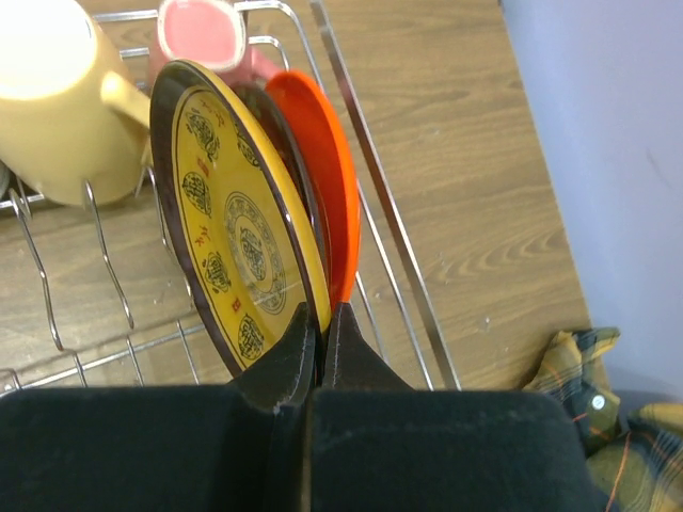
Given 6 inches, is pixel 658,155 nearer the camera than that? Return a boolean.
false
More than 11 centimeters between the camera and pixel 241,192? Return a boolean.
true
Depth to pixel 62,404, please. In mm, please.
33 millimeters from the camera.
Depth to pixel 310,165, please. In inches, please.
Maybe 7.7 inches.
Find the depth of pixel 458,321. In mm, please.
Estimated at 370 millimeters.
